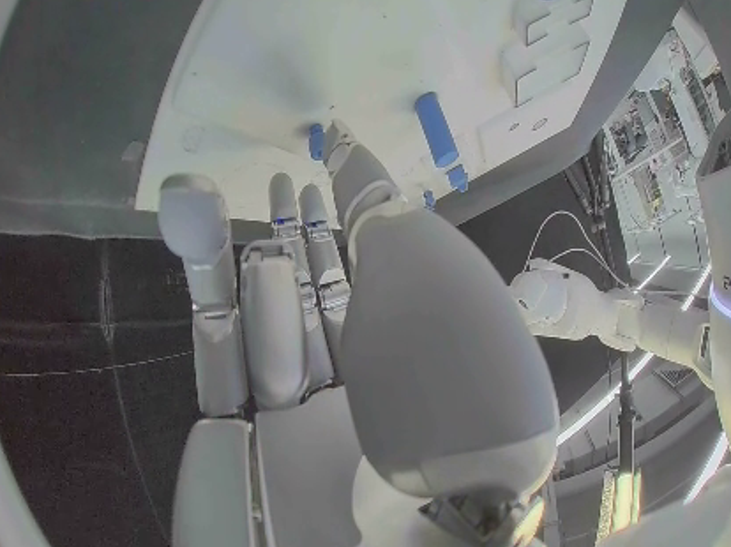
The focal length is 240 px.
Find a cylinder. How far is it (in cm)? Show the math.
Pixel: (429, 113)
Opposite edges: (424, 96), (448, 164)
Size in the image = √((448 − 424)² + (164 − 96)²) = 72 px
True size ≈ 4.2 cm
Distance from the camera = focal length × true size / size in the image = 240 × 4.2 / 72 = 14.0 cm
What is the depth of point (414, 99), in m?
0.161
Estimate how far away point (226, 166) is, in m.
0.156
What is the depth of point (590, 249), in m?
0.629
